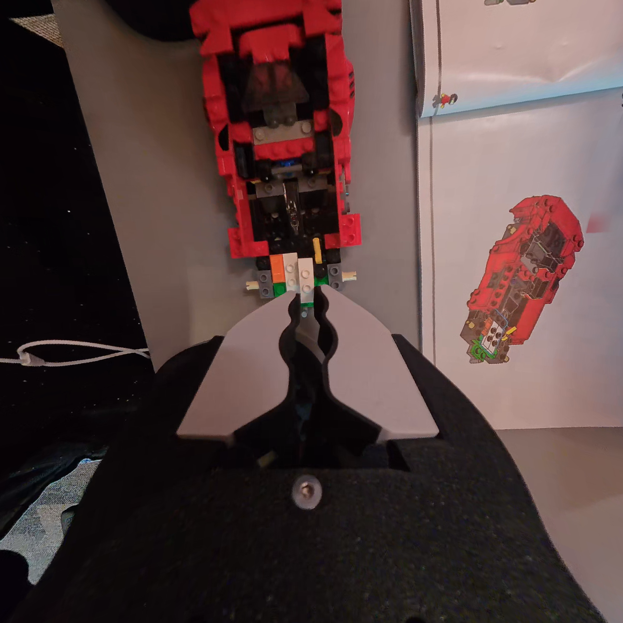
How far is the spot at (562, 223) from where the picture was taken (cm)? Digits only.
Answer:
14.2
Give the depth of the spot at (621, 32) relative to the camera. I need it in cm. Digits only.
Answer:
11.8
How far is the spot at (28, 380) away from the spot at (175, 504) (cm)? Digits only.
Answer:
19.8
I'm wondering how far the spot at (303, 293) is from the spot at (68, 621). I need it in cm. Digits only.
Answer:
12.6
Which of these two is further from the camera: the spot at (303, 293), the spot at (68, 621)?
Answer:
spot at (303, 293)
